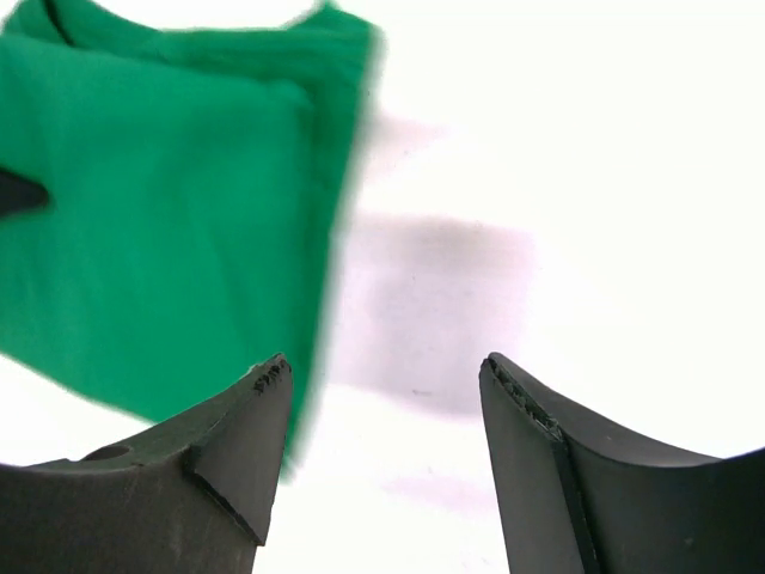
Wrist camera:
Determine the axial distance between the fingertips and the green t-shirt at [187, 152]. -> 13.2cm.
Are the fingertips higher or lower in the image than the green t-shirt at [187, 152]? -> Lower.
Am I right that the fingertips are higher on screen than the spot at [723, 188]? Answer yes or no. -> No.
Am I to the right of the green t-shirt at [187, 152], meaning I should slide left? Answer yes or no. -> Yes.
